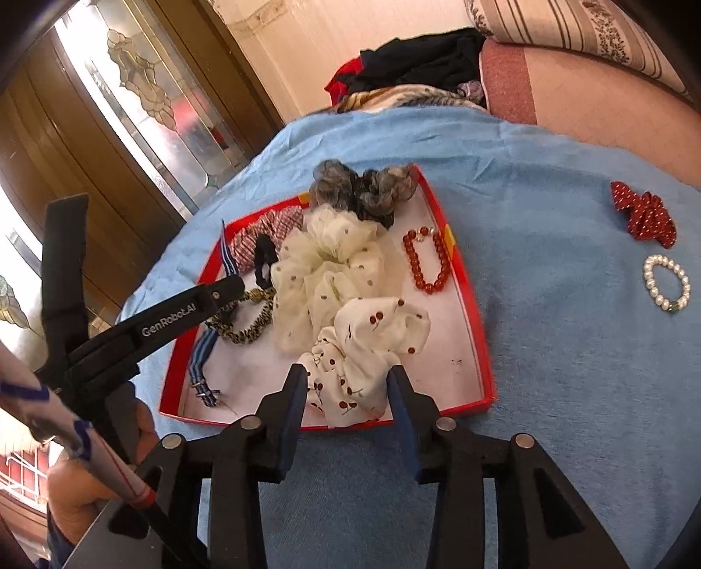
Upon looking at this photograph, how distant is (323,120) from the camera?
20.27 inches

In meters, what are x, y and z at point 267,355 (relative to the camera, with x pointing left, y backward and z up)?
(0.064, -0.209, -0.043)

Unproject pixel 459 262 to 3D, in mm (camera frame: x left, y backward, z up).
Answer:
(-78, -172, 28)

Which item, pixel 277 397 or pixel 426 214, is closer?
pixel 277 397

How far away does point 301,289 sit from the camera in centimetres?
19.8

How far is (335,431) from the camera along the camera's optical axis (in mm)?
160

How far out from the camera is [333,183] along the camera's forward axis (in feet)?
0.794

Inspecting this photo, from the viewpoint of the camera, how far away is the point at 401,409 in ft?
0.300

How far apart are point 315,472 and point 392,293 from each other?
0.139m

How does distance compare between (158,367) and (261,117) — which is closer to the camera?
(158,367)

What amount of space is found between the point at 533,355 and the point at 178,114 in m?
1.104

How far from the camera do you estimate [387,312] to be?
0.129m

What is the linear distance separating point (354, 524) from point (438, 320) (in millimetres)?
146

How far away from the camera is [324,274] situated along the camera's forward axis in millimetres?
194

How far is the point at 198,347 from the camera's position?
0.213m

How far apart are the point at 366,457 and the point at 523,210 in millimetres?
256

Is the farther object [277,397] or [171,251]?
[171,251]

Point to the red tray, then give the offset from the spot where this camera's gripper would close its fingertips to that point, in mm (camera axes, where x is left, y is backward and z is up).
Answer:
(476, 333), offset (-77, -19, 18)
